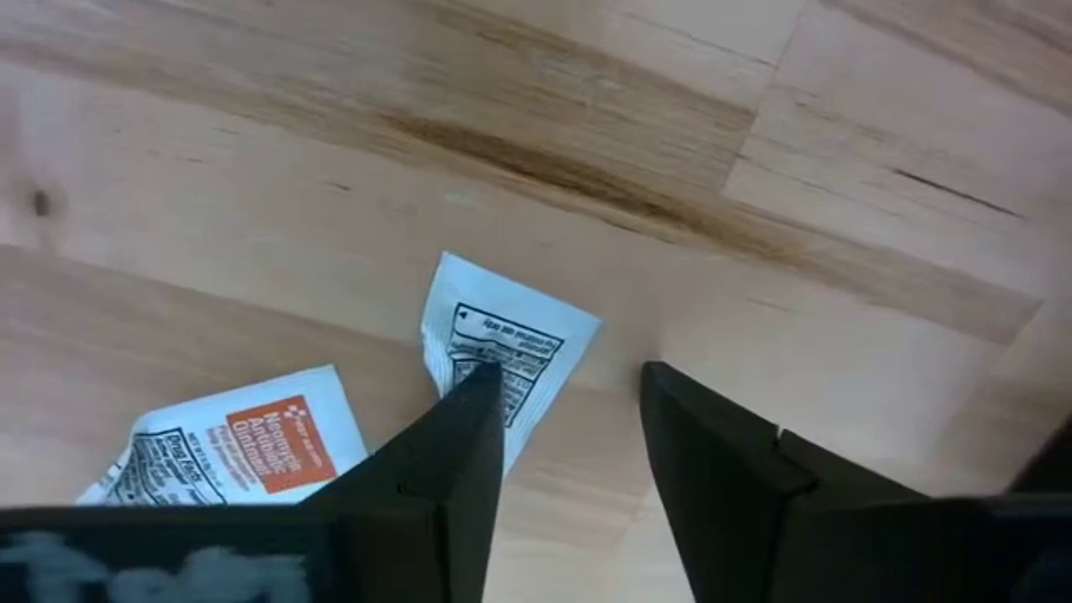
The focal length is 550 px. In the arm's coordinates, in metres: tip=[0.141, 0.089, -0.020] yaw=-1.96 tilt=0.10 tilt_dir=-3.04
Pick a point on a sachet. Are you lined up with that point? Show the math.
Sachet: at (499, 355)
Where the gripper would land: (586, 392)
Error right in the picture ≈ -0.017 m
Error up in the picture ≈ 0.010 m
Picture right, in the arm's axes = (cos(yaw), sin(yaw)) = (cos(-1.96), sin(-1.96)) = (-0.379, -0.925)
Picture up, in the arm's axes = (-sin(yaw), cos(yaw)) = (0.925, -0.379)
Move = error right * picture right + error up * picture up = -0.017 * (-0.379, -0.925) + 0.010 * (0.925, -0.379) = (0.016, 0.012) m
Goal = tip + move = (0.141, 0.089) + (0.016, 0.012) = (0.157, 0.101) m
Distance to move = sqrt(0.016^2 + 0.012^2) = 0.02000 m
Lined up (within 0.02 m)? 0.02000 >= 0.02, so no
